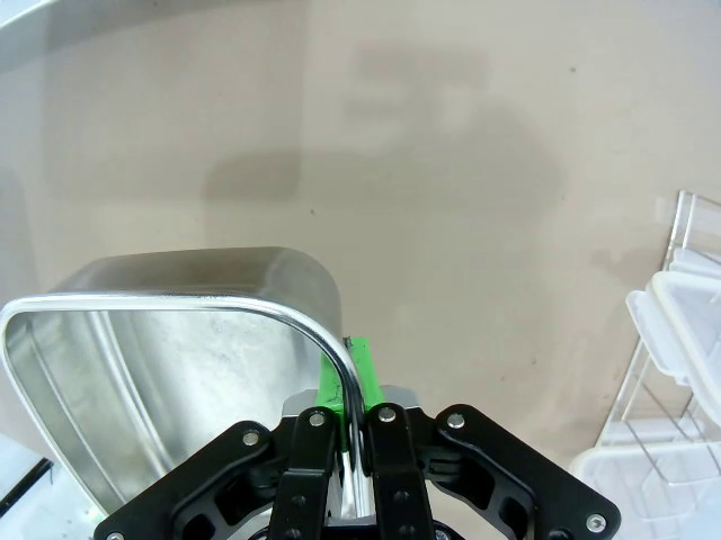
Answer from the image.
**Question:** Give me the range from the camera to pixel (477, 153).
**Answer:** about 24.4 cm

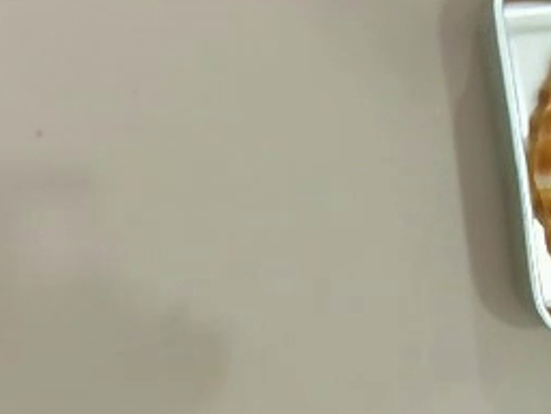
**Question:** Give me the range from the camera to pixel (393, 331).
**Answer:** about 40.0 cm

